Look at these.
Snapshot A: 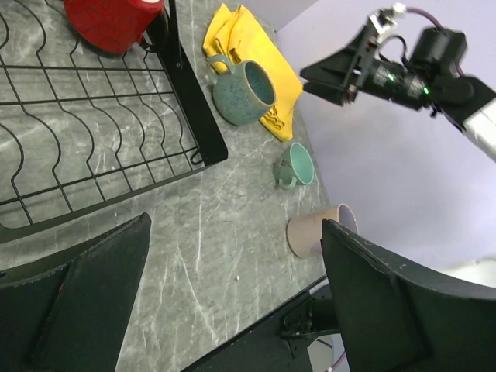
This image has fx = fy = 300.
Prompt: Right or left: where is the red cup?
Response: Left

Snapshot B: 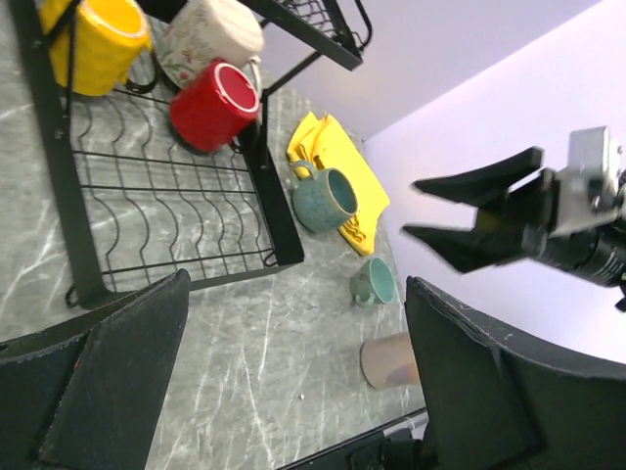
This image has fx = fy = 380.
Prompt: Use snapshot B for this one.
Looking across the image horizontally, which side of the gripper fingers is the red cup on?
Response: Left

